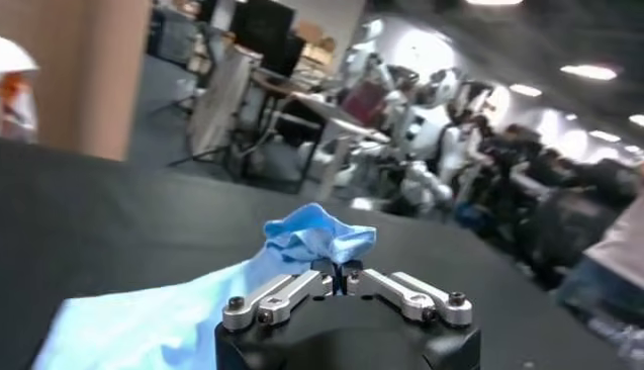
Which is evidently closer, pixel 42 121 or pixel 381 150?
pixel 42 121

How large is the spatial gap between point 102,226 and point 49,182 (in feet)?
0.35

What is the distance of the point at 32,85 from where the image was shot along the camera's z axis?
1431mm

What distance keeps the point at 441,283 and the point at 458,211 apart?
138.35 inches

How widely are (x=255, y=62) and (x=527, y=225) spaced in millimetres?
1987

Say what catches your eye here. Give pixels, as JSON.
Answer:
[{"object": "T-shirt", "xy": [314, 237]}]

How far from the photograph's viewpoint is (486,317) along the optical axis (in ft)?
1.78

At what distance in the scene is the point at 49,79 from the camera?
145.9cm

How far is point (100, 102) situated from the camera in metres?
1.46

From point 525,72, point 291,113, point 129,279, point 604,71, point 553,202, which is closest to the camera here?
point 129,279

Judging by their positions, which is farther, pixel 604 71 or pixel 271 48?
pixel 604 71

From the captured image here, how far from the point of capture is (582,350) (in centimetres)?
57.3

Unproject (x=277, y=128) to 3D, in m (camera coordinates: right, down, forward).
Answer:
(-0.538, -0.679, 4.034)

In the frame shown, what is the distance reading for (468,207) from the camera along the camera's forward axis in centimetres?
375.7

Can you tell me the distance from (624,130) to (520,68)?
5.448ft

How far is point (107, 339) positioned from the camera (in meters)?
0.27

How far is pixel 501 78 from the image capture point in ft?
17.65

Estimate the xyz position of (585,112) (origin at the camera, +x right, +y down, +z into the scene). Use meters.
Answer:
(3.763, -1.029, 4.674)
